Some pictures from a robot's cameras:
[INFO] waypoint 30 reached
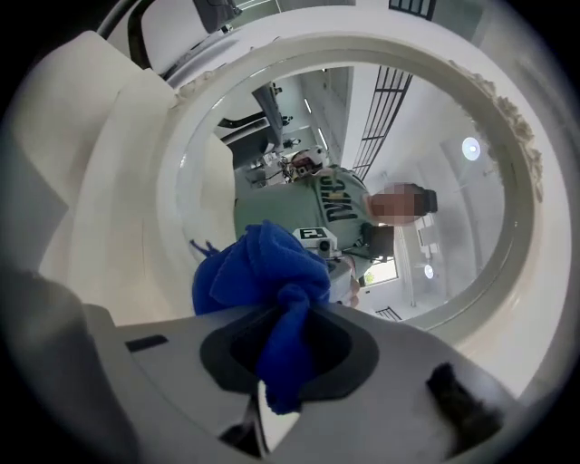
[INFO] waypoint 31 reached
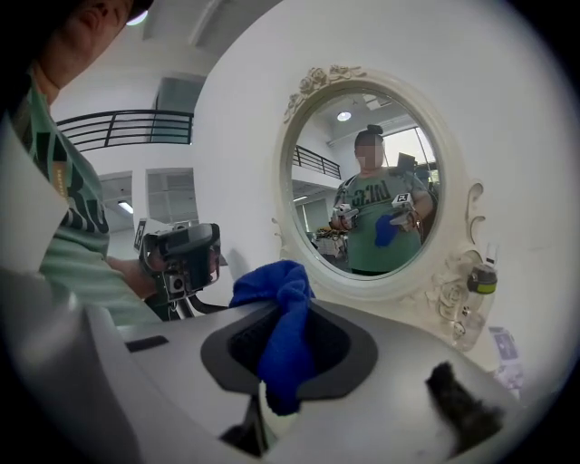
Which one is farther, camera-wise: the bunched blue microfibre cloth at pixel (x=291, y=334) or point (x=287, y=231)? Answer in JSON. {"estimate": "point (x=287, y=231)"}
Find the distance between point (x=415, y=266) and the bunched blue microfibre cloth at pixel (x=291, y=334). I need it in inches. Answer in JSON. {"estimate_in": 13}
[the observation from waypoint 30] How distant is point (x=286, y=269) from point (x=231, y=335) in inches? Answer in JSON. {"estimate_in": 2}
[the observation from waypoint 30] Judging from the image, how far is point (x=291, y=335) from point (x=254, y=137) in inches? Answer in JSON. {"estimate_in": 39}
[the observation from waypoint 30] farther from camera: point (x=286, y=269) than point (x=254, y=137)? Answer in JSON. {"estimate": false}
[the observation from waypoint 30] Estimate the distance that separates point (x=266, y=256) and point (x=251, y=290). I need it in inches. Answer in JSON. {"estimate_in": 1}
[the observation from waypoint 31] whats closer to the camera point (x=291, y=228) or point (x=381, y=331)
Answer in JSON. {"estimate": "point (x=381, y=331)"}
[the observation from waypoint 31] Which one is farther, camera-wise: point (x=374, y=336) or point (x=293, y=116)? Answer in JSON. {"estimate": "point (x=293, y=116)"}
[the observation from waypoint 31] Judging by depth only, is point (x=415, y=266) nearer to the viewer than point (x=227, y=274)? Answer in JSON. {"estimate": true}
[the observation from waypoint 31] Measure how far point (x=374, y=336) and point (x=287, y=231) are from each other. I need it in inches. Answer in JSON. {"estimate_in": 18}
